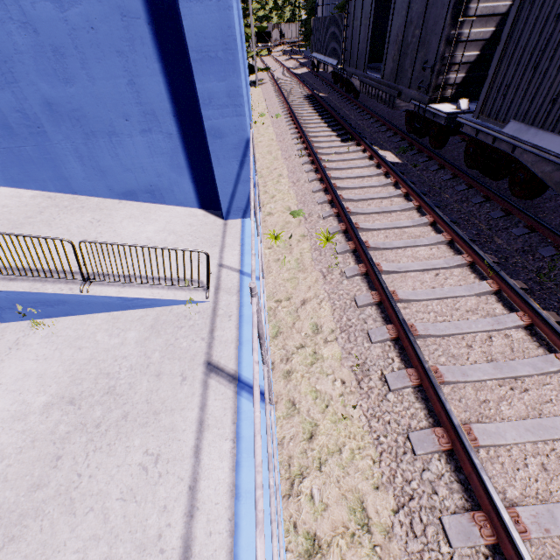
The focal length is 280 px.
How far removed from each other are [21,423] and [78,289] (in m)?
2.12

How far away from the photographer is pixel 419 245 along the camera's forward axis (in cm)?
605

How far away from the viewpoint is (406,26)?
1005cm

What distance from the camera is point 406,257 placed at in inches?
230

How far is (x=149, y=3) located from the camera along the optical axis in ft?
16.5

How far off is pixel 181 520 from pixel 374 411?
8.17 ft

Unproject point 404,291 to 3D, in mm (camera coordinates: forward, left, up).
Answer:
(4969, -2213, -210)

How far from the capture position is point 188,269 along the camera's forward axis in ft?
19.1

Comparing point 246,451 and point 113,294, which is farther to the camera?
point 113,294

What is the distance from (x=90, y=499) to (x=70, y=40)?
7485mm

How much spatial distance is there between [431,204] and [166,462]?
7298 millimetres

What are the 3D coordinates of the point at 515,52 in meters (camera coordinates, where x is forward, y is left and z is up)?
(6.46, -5.44, 5.26)

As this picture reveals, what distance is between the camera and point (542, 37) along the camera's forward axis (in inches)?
230

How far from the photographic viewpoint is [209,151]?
633 centimetres

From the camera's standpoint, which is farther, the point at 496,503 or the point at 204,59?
the point at 204,59

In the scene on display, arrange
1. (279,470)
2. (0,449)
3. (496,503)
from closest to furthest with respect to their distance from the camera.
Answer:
(496,503), (279,470), (0,449)

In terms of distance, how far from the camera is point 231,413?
3.70 m

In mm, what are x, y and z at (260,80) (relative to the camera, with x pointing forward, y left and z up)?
(26062, 1833, 18529)

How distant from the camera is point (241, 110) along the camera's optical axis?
5840 millimetres

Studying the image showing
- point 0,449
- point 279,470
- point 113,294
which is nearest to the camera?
point 279,470

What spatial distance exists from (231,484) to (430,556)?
2.04 m

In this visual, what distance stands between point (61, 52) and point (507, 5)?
11304 millimetres

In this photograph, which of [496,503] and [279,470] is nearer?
[496,503]
